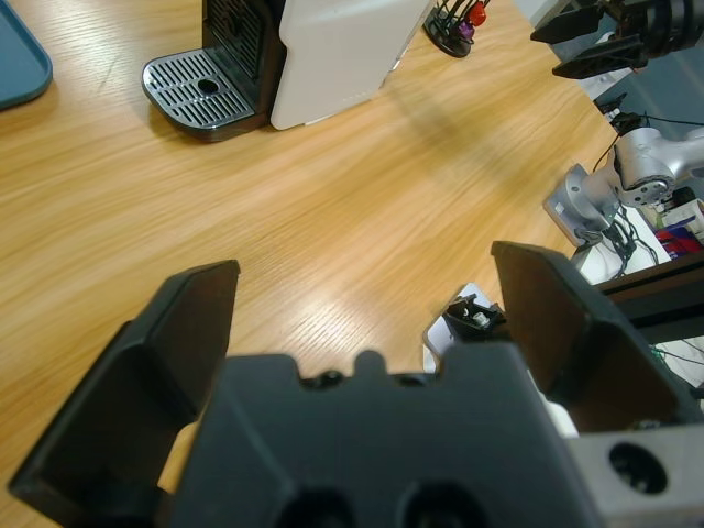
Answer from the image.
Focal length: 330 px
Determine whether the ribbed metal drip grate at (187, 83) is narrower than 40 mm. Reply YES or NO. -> NO
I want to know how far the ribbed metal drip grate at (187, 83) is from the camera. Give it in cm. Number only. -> 29.9
